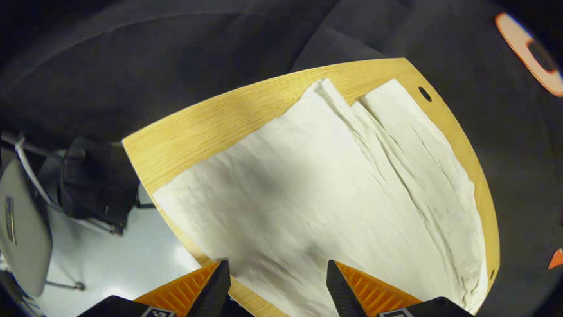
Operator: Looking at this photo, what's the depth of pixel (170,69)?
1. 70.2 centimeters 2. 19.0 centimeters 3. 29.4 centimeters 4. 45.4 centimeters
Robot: 4
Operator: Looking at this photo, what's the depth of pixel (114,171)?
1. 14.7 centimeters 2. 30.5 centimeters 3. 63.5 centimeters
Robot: 3
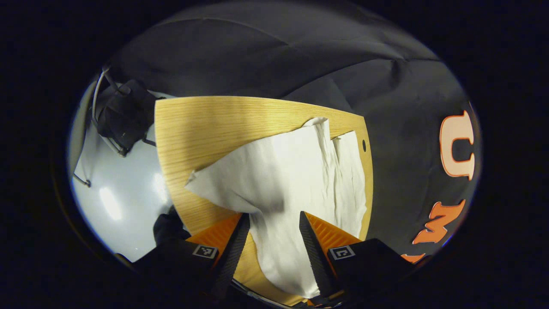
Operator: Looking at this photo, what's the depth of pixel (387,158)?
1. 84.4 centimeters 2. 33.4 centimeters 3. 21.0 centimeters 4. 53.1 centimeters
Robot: 4
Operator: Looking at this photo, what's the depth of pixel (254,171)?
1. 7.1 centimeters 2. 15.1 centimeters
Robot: 2
